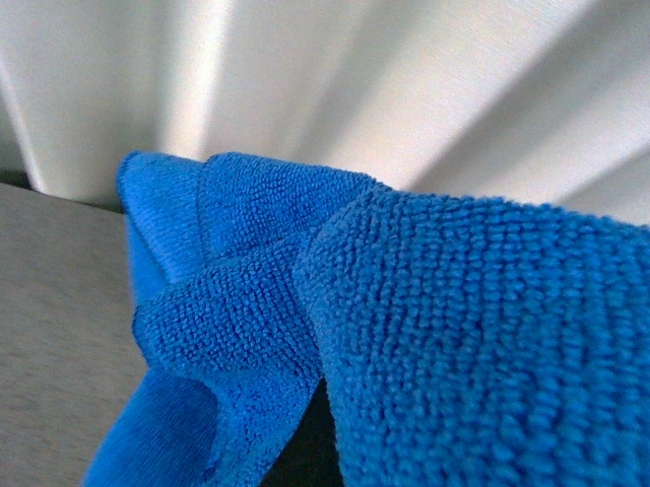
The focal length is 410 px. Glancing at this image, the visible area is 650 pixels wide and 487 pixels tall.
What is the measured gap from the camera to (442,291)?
0.205ft

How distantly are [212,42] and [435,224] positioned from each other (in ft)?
0.899

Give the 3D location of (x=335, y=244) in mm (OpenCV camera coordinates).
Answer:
(2, -1, 74)

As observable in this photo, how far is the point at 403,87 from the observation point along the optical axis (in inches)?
12.63

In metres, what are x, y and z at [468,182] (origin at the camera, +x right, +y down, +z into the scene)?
(0.154, -0.072, 0.435)

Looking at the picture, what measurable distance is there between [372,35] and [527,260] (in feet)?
0.951

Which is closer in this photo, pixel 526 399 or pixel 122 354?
pixel 526 399

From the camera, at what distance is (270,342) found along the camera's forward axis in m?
0.094

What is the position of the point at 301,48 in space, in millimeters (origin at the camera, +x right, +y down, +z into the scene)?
(-19, -154, 309)

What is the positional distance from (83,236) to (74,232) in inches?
0.44

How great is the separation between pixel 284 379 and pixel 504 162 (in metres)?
0.366

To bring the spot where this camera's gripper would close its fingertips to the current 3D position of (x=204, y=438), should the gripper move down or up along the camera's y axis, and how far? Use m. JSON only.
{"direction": "down", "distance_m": 0.033}

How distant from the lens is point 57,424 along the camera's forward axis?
0.380 metres

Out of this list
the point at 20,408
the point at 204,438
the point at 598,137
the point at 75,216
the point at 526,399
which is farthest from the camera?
the point at 75,216

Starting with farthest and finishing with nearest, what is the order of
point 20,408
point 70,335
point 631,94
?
point 70,335 > point 20,408 > point 631,94

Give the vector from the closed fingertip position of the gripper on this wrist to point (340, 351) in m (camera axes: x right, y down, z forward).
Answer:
(-0.005, -0.006, -0.034)

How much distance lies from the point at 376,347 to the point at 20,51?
390 millimetres

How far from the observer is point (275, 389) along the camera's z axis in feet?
0.340

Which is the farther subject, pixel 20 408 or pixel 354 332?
pixel 20 408

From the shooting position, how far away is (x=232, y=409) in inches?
4.39

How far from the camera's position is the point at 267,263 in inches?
3.71

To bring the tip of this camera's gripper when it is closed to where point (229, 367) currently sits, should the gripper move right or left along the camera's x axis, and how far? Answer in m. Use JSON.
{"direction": "left", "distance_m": 0.031}

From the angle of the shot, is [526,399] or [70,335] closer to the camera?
[526,399]

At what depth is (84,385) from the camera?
40.5 centimetres

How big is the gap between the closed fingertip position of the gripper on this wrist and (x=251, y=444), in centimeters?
4.4

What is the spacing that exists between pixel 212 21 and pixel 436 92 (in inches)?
6.79

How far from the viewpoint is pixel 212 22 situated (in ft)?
0.878
